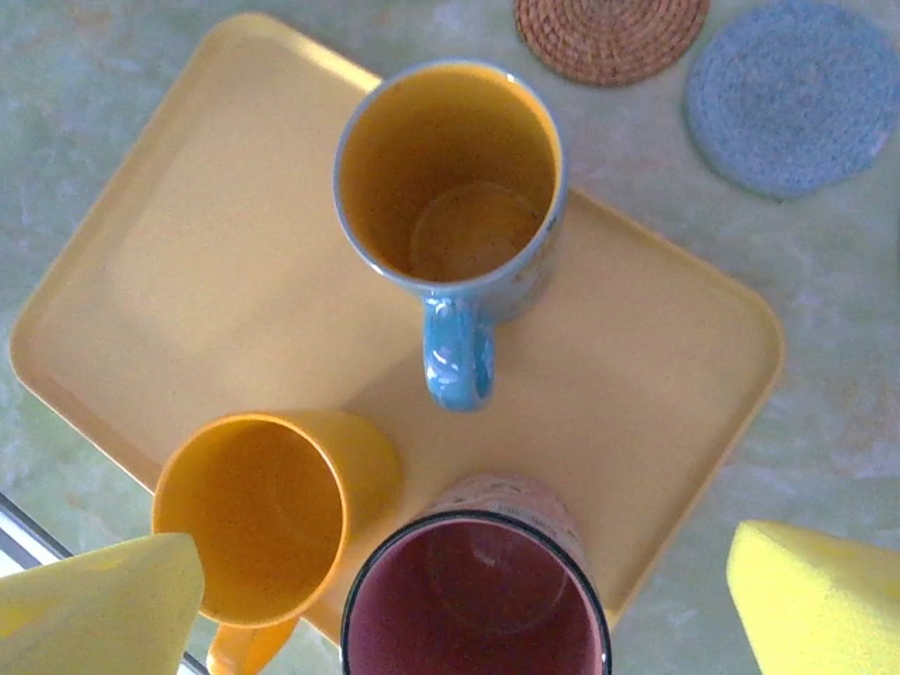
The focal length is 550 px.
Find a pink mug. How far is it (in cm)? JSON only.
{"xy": [478, 591], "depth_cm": 27.5}
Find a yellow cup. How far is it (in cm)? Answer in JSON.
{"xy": [253, 513], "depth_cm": 27.6}
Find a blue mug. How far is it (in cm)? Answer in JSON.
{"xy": [450, 182], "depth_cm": 29.3}
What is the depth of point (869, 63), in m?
0.282
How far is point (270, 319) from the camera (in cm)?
32.0
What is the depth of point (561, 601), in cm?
26.5
